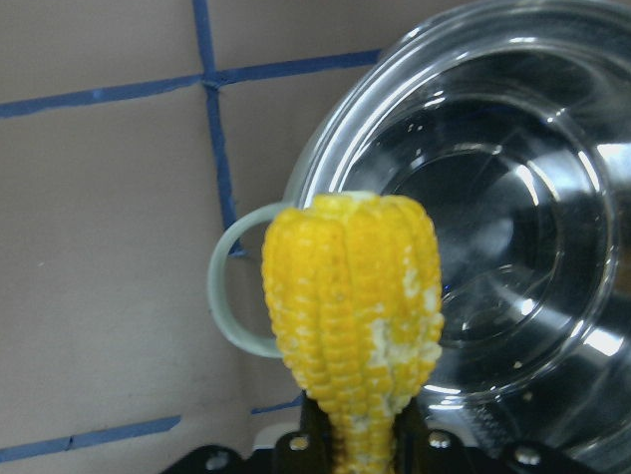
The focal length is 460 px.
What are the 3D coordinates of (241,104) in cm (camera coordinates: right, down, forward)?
(-5.3, -9.6, 33.4)

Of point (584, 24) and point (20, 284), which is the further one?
point (20, 284)

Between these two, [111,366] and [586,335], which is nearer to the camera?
[586,335]

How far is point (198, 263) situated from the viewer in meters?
0.340

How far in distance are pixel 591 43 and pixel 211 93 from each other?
235 millimetres

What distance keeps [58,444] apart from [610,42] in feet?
1.417

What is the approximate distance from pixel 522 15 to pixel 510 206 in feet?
0.480

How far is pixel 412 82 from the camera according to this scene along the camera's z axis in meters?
0.213

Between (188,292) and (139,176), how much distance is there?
92 millimetres

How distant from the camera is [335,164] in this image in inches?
8.31

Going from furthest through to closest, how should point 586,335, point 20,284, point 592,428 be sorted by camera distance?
point 20,284
point 586,335
point 592,428

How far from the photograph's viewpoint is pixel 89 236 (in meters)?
0.334

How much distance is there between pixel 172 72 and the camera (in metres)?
0.329

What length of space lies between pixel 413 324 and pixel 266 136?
0.792 feet

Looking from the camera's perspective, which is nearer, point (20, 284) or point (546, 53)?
point (546, 53)

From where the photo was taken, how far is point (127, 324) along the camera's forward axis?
340 millimetres

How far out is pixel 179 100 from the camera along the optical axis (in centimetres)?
33.1

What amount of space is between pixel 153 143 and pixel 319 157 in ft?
0.570

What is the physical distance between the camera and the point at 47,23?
1.054ft

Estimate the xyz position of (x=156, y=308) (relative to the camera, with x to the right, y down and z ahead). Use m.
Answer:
(-0.117, 0.053, 0.341)

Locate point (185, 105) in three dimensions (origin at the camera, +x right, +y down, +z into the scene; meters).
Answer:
(-0.093, -0.094, 0.331)

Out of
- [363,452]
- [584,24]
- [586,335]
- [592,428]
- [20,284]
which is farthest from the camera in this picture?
[20,284]

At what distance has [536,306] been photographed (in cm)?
32.9
